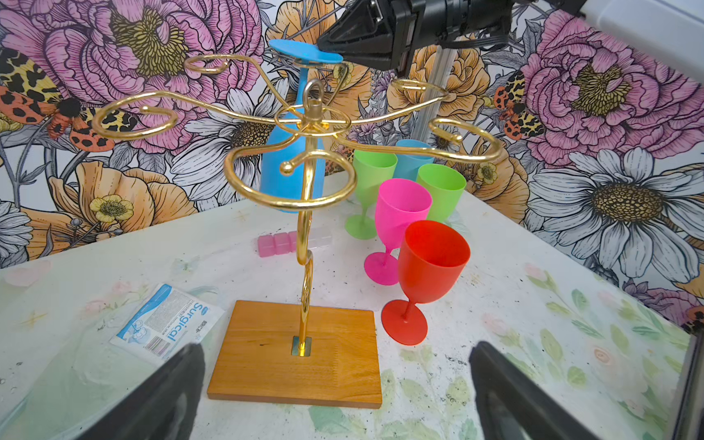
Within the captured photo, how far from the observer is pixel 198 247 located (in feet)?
1.664

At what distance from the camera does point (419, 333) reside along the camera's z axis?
17.68 inches

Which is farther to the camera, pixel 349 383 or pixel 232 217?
pixel 232 217

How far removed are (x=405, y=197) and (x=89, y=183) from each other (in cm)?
53.9

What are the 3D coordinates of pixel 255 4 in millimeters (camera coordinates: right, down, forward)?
(-168, -353, 456)

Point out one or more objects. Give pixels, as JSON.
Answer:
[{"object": "wine glass", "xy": [275, 179]}]

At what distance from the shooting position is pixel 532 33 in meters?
0.638

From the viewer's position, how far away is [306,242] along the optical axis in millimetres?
234

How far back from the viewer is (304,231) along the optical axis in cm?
22.8

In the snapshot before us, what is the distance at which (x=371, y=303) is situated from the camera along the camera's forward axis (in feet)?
1.572

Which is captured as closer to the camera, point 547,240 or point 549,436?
point 549,436

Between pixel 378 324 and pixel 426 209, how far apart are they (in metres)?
0.188

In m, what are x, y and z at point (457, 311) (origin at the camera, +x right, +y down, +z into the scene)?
(0.181, 0.146, 0.494)

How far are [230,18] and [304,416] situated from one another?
573 mm

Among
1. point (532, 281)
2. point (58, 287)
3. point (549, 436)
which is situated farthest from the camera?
point (532, 281)

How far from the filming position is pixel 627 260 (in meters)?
0.640

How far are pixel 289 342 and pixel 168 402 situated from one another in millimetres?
329

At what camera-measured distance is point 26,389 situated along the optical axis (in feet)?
1.041
